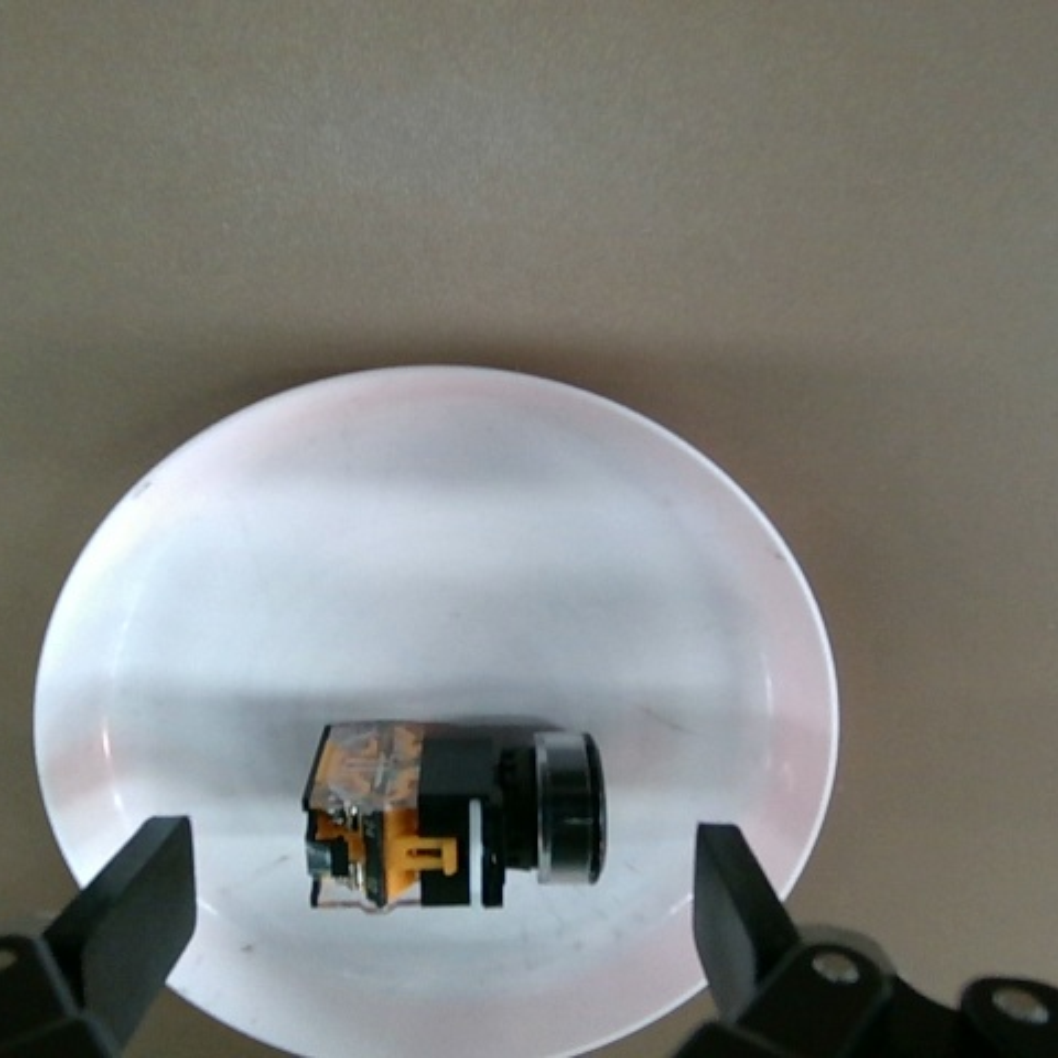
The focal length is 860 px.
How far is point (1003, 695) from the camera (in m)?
0.22
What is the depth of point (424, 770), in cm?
19.1
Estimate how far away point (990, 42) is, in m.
0.18
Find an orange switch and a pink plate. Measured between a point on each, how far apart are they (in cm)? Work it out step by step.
Orange switch: pixel (450, 818), depth ≈ 18.4 cm
Pink plate: pixel (437, 530), depth ≈ 19.9 cm
Offset in the image plane ≈ 6.3 cm
Depth offset = 19.9 - 18.4 = 1.5 cm
Straight-line distance = √(offset in the image plane² + depth offset²) = √(6.3² + 1.5²) = 6.5 cm
